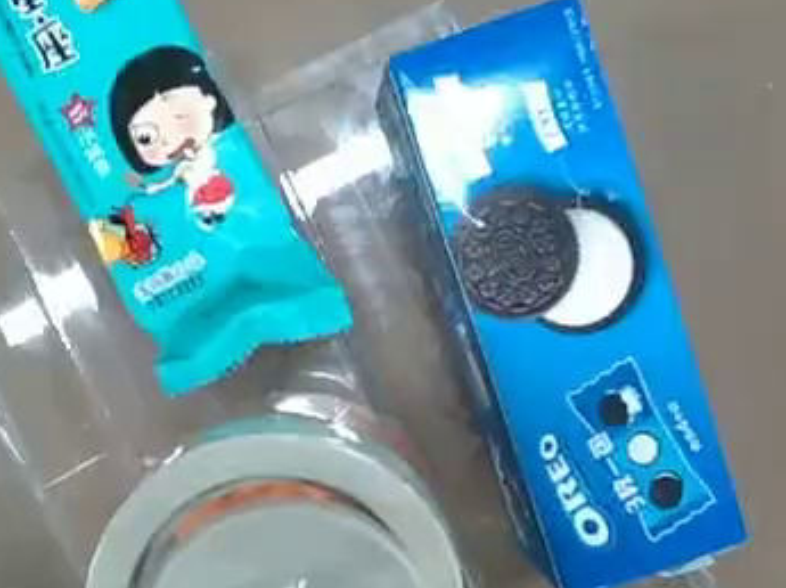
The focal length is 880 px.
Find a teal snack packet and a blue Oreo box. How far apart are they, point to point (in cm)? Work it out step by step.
Teal snack packet: pixel (74, 10), depth ≈ 21.5 cm
Blue Oreo box: pixel (500, 117), depth ≈ 25.8 cm
Gap across the image ≈ 11.3 cm
Depth gap = 25.8 - 21.5 = 4.3 cm
Straight-line distance = √(gap across the image² + depth gap²) = √(11.3² + 4.3²) = 12.1 cm
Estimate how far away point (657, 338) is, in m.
0.263
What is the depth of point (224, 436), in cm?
17.7
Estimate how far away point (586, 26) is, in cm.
25.7
